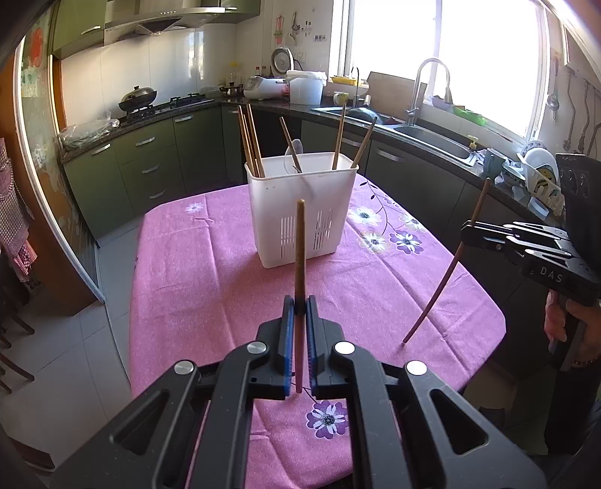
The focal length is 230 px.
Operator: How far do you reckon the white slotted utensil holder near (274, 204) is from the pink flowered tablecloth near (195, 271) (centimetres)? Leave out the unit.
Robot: 18.0
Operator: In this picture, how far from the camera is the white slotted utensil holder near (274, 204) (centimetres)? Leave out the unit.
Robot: 28.1
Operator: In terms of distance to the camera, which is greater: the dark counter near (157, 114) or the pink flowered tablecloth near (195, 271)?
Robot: dark counter
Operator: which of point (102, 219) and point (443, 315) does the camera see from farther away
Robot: point (102, 219)
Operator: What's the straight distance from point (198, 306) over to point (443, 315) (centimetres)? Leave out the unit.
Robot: 37.5
